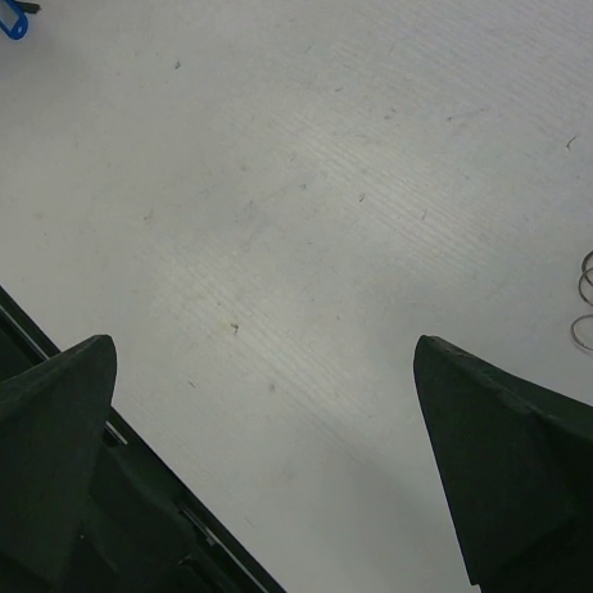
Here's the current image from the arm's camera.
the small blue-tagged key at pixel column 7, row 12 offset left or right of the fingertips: Left 8.4 inches
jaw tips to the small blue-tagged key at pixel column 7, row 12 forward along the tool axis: 13.7 inches
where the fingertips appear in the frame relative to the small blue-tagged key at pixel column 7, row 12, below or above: Below
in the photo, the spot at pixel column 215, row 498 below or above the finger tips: Below
